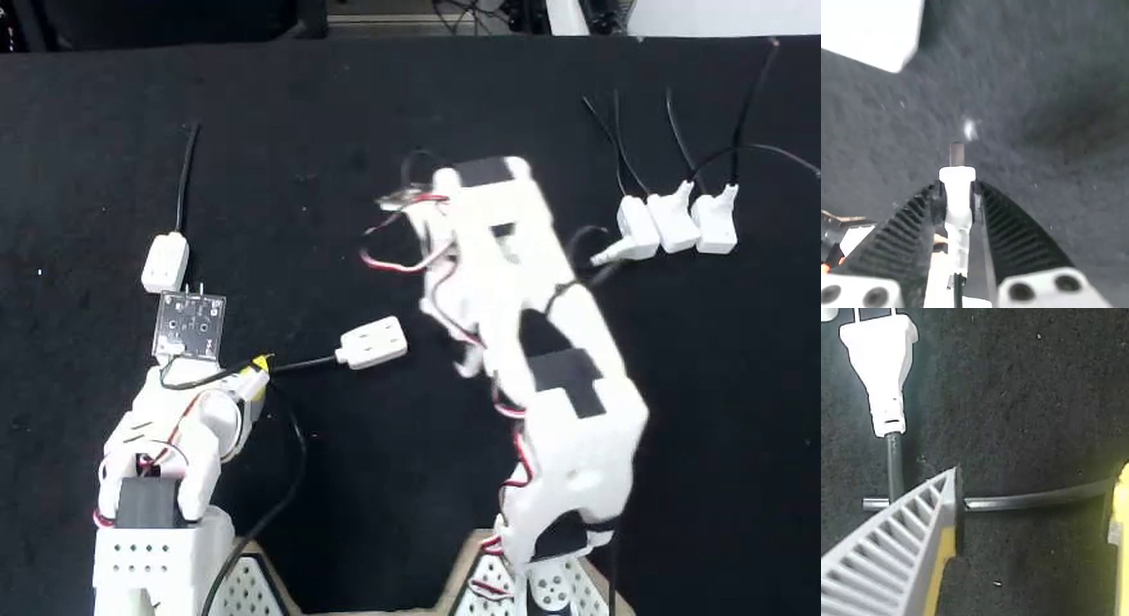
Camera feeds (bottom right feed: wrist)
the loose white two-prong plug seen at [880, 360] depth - 18 cm
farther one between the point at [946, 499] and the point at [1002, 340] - the point at [1002, 340]
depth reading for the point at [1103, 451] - 17 cm
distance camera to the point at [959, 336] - 19 cm
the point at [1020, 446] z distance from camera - 18 cm
